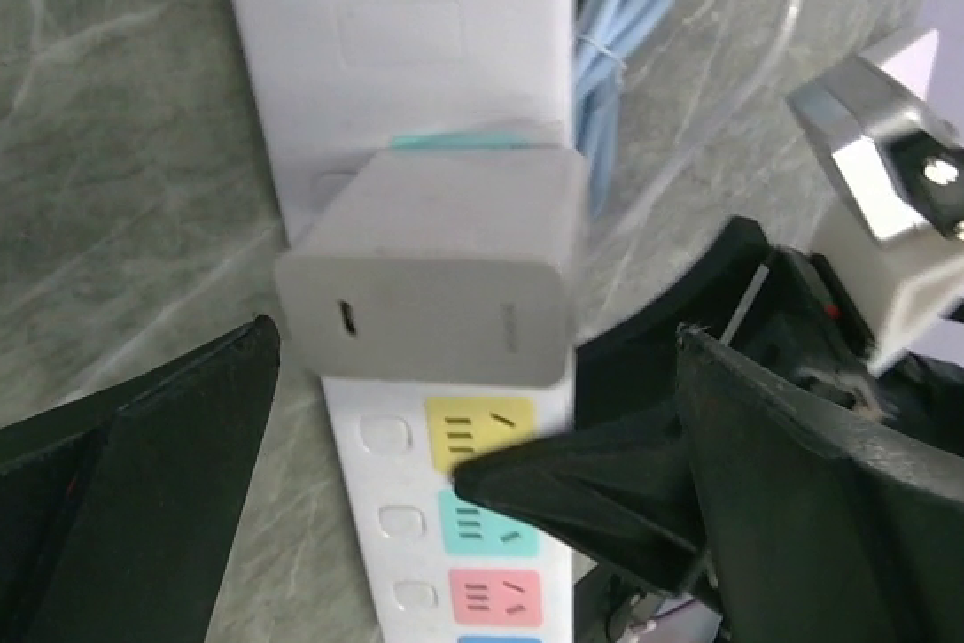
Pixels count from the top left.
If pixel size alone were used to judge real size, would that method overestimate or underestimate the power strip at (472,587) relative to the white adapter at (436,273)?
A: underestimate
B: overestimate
A
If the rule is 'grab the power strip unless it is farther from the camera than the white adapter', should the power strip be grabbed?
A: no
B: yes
A
